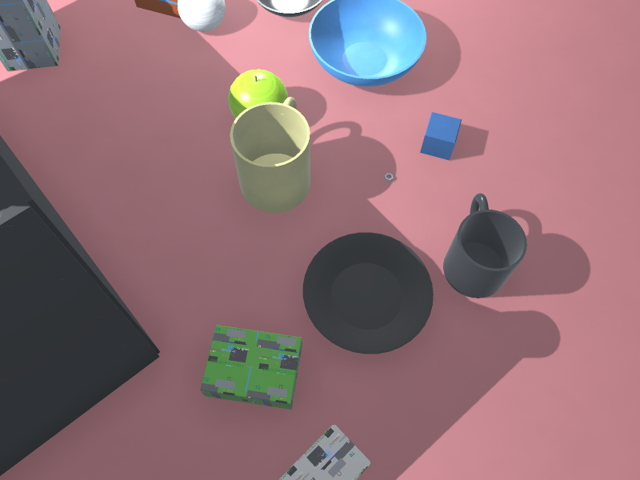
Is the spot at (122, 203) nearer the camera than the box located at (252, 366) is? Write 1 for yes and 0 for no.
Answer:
0
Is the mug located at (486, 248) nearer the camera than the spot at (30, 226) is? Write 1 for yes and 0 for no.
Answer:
0
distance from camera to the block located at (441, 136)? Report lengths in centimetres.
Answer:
~72.9 cm
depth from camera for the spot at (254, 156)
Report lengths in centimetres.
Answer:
~74.5 cm
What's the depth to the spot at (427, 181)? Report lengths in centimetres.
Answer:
~74.6 cm
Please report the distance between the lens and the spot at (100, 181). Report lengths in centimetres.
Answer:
~74.1 cm
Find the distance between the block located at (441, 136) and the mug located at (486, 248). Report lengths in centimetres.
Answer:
~15.0 cm
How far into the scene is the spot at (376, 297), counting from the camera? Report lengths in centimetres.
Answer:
~67.0 cm
